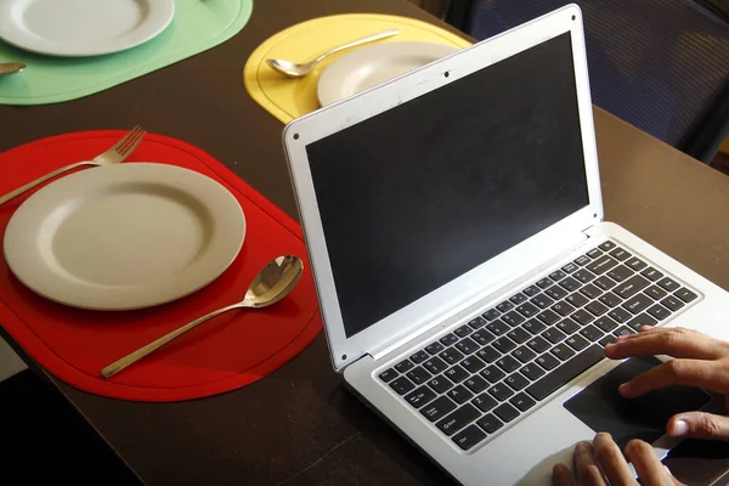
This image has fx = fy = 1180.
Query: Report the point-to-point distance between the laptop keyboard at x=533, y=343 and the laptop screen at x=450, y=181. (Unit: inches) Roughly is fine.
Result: approximately 7 in
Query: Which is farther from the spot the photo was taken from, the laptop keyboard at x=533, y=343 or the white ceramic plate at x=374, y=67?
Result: the white ceramic plate
